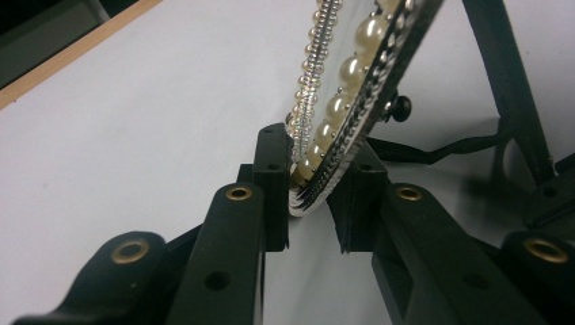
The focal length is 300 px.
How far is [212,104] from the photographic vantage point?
0.210 metres

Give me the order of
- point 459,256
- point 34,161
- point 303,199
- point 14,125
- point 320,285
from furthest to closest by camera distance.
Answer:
1. point 14,125
2. point 34,161
3. point 320,285
4. point 303,199
5. point 459,256

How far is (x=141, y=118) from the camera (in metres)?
0.215

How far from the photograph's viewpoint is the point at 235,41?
0.862 feet

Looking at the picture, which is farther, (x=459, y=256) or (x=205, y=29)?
(x=205, y=29)

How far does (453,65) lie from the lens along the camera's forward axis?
0.190 metres

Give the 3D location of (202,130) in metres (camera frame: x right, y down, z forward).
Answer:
(-0.056, -0.021, 0.194)

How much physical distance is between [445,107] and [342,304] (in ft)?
0.407

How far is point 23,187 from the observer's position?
0.621 ft

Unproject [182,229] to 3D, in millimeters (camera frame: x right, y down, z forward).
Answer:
(-53, 34, 148)

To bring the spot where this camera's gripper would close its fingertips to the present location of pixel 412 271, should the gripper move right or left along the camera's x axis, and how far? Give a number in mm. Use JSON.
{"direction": "right", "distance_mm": 22}

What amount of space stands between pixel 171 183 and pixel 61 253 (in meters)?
0.065

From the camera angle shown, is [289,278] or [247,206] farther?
[289,278]

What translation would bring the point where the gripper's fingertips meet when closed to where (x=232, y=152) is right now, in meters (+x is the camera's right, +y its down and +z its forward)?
(-0.038, -0.002, 0.070)

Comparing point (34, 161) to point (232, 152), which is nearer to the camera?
point (232, 152)

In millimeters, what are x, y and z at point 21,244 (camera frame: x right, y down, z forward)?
(-147, 45, 161)

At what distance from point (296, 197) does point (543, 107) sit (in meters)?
0.153

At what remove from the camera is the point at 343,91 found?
76 mm

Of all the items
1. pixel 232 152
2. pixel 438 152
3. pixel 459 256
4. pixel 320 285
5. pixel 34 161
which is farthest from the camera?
pixel 34 161

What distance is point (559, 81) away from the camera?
0.166m

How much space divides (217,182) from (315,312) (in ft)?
0.279

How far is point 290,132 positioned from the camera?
0.358 ft

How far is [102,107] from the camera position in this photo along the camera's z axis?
9.14 inches

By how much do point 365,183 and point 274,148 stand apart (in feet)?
0.104

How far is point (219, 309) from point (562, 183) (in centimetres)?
10.1

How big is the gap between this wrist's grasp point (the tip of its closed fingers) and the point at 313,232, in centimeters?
4.7

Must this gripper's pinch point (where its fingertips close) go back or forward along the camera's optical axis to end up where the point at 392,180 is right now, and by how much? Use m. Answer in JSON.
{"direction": "forward", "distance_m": 0.038}
